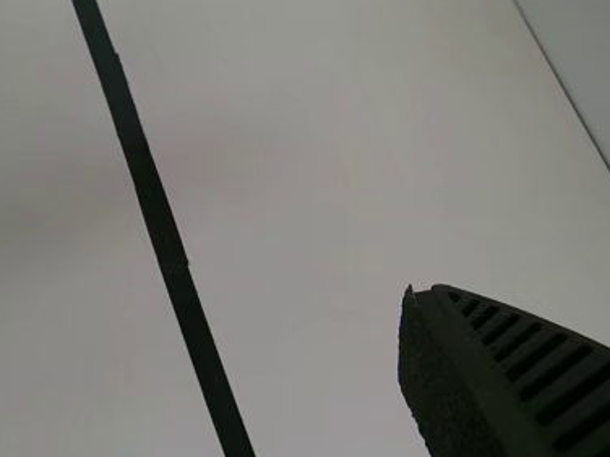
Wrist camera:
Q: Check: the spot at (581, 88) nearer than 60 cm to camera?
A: yes
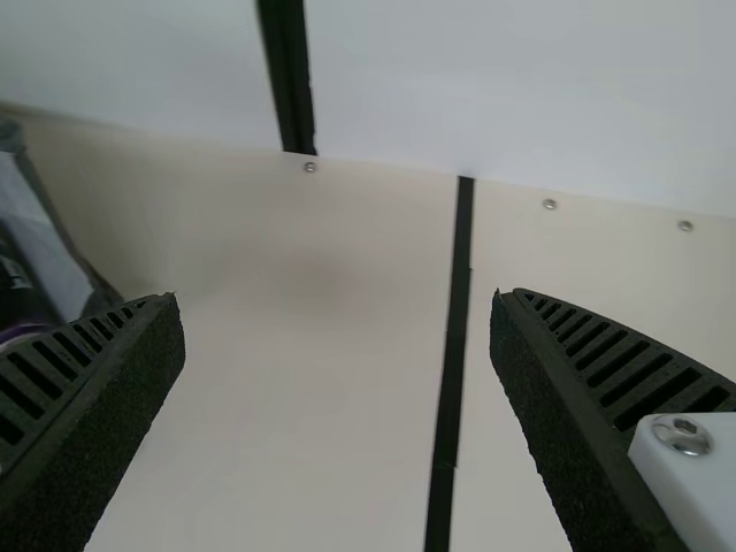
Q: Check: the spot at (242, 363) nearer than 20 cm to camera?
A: no
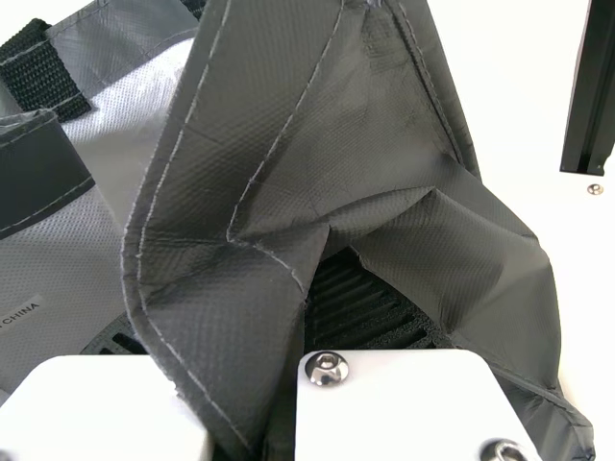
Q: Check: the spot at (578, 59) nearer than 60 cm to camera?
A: yes
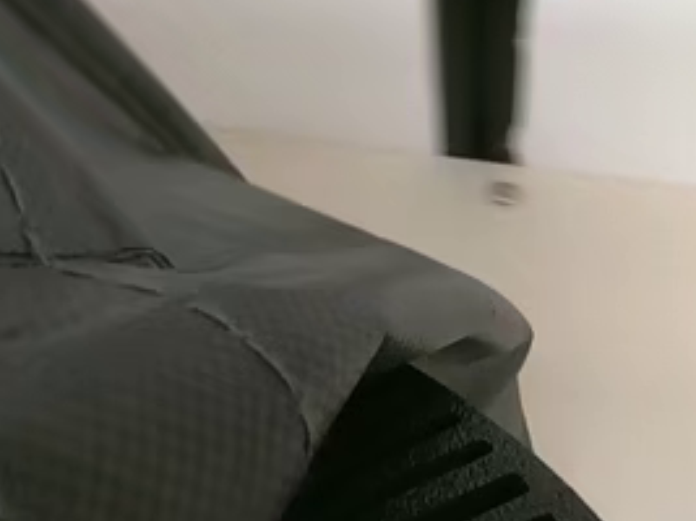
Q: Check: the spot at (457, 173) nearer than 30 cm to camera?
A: no
